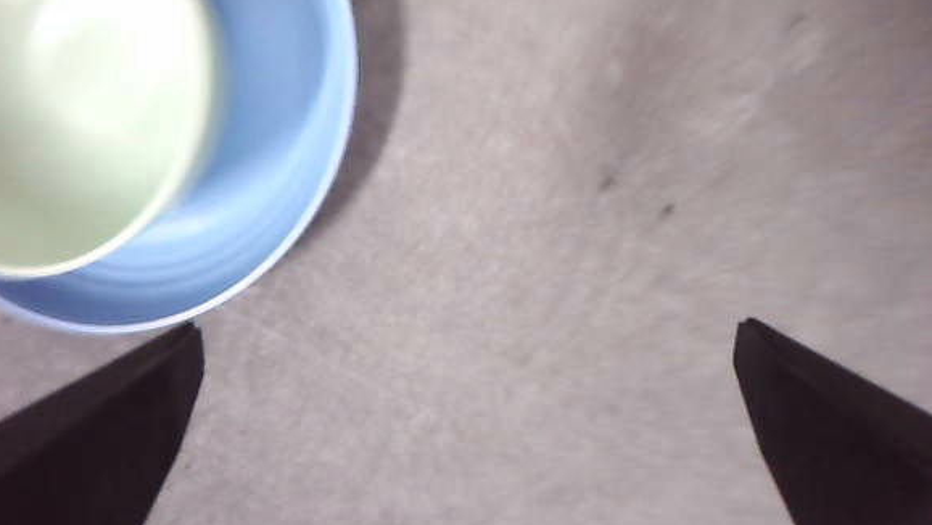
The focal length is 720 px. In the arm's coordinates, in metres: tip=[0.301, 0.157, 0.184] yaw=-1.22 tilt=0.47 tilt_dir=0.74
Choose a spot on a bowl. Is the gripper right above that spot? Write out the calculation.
Bowl: pixel (61, 58)
Spot straight below the gripper: (545, 273)
Error right in the picture ≈ -0.191 m
Error up in the picture ≈ 0.083 m
Picture right, in the arm's axes = (cos(yaw), sin(yaw)) = (cos(-1.22), sin(-1.22)) = (0.344, -0.939)
Picture up, in the arm's axes = (-sin(yaw), cos(yaw)) = (0.939, 0.344)
Move = error right × picture right + error up × picture up = -0.191 × (0.344, -0.939) + 0.083 × (0.939, 0.344) = (0.012, 0.208) m
New position = tip + move = (0.301, 0.157) + (0.012, 0.208) = (0.313, 0.365) m
Distance to move = √(0.012² + 0.208²) = 0.208 m
Lined up (within 0.02 m)? 0.208 ≥ 0.02, so no
